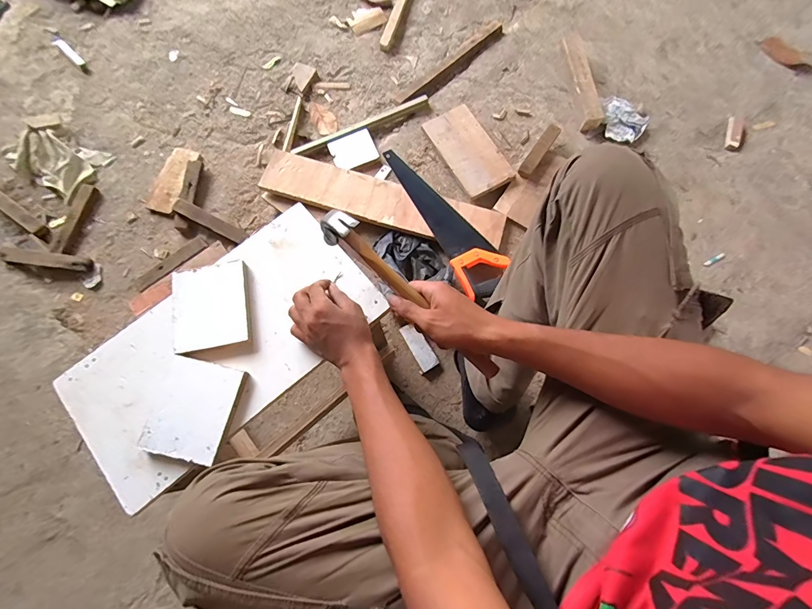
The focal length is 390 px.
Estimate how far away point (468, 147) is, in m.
0.883
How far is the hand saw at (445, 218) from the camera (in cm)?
83.7
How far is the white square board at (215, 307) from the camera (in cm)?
54.1
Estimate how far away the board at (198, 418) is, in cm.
50.4
